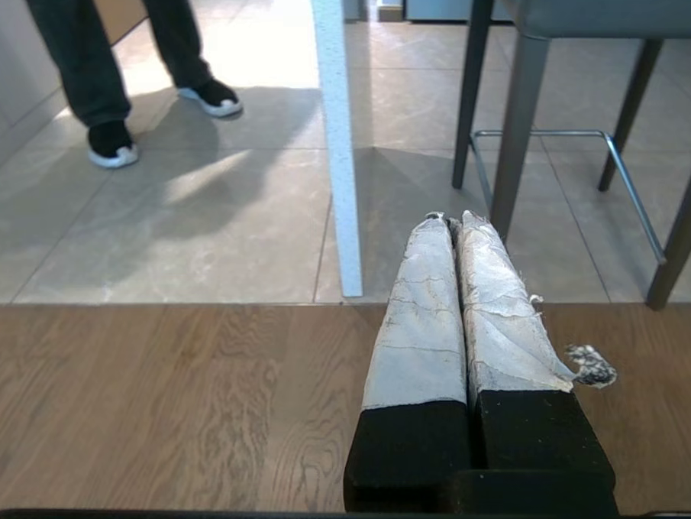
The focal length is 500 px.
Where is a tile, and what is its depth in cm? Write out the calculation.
Position in the image: (196, 231)
Edge pixels: (73, 226), (324, 226)
Apparent size = 324 − 73 = 251 px
Actual size ≈ 59.6 cm
Distance = focal length × actual size / apparent size = 500 × 59.6 / 251 = 118.7 cm
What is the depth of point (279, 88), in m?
1.73
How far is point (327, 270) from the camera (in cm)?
106.2
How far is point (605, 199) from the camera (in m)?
1.28
